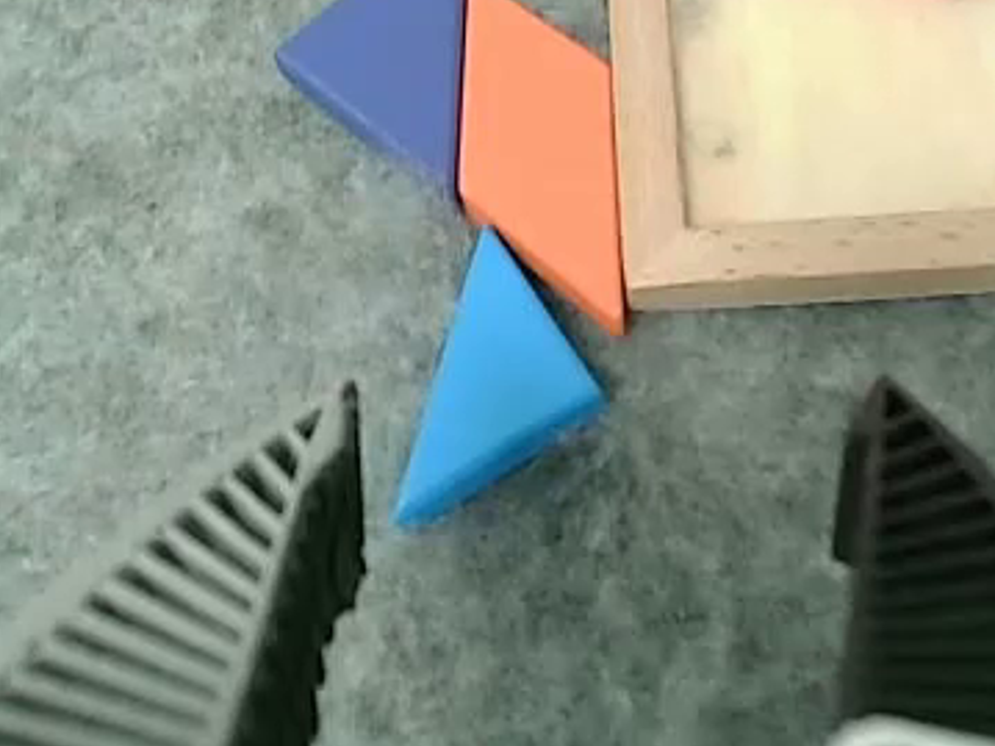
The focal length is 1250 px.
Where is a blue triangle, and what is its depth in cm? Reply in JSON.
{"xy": [491, 395], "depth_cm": 17.9}
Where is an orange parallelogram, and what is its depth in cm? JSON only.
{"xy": [539, 151], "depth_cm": 20.3}
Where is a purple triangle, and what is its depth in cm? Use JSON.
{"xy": [394, 51], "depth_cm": 21.5}
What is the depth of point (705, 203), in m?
0.197
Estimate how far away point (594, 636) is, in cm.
17.0
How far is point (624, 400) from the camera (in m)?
0.185
